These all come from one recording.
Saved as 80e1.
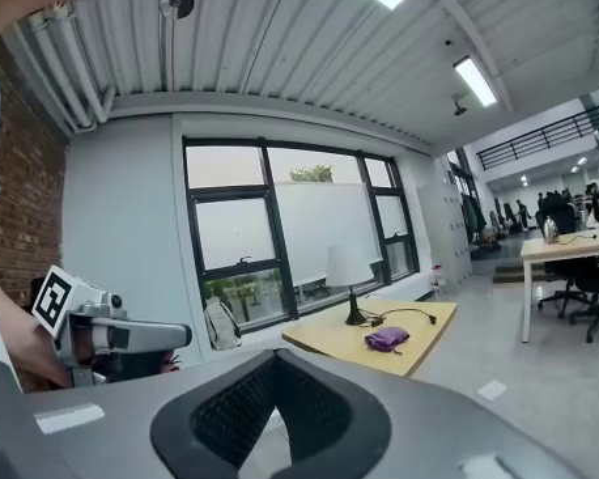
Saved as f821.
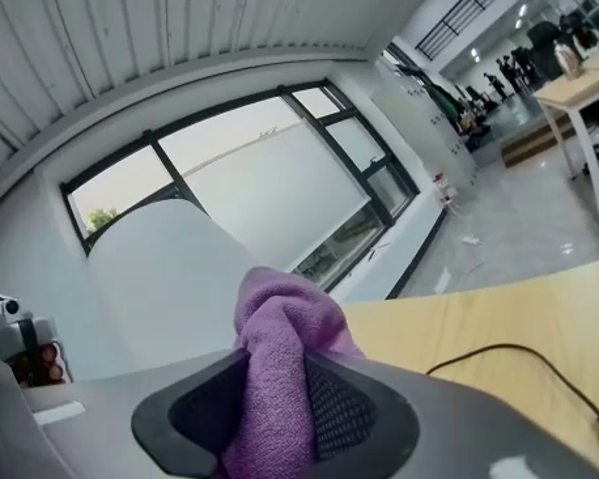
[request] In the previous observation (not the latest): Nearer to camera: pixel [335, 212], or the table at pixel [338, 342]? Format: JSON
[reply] {"result": "table at pixel [338, 342]"}
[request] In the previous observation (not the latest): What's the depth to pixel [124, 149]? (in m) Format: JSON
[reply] {"result_m": 1.33}
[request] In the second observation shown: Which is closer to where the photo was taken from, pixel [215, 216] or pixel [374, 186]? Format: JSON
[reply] {"result": "pixel [215, 216]"}
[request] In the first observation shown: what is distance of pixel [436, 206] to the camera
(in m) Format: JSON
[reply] {"result_m": 2.98}
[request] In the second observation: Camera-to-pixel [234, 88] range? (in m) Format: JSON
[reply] {"result_m": 1.77}
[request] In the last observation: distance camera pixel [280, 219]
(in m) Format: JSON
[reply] {"result_m": 1.78}
